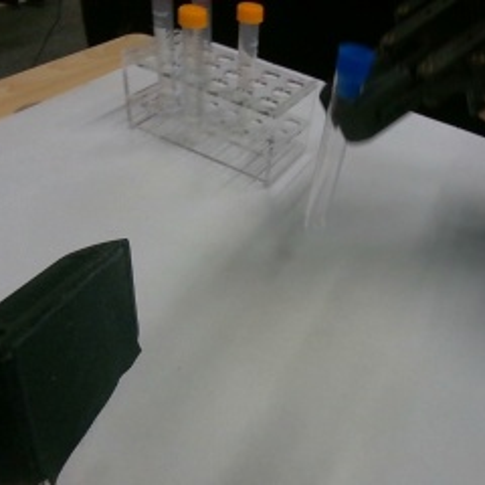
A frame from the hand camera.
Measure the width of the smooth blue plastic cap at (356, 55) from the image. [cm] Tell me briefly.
Something like 1.6 cm.
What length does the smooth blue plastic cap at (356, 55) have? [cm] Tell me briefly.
around 2.3 cm
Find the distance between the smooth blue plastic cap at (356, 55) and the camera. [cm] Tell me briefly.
Estimated at 19.9 cm.
